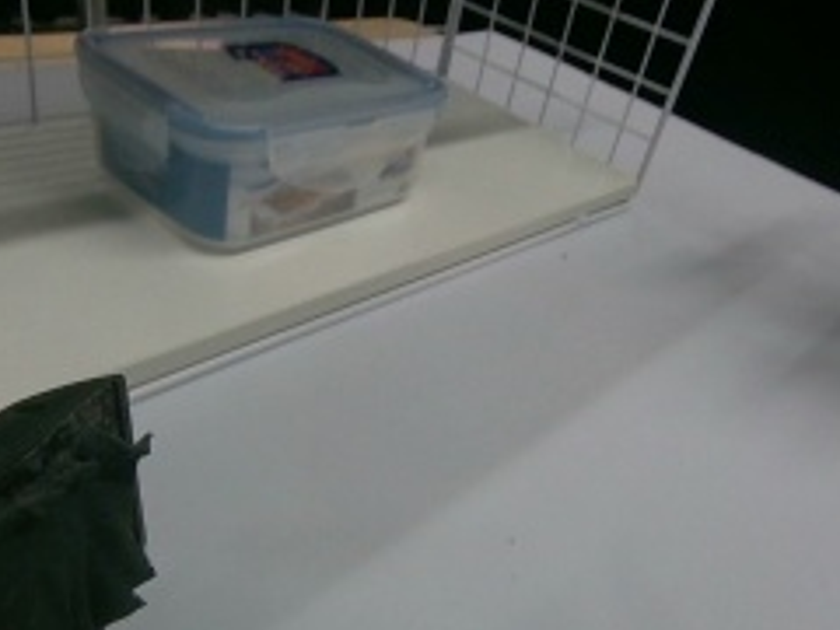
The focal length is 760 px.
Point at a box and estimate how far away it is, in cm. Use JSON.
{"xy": [264, 117], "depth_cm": 24.9}
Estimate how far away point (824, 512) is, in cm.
25.9
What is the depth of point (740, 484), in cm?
26.0
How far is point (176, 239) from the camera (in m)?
0.273
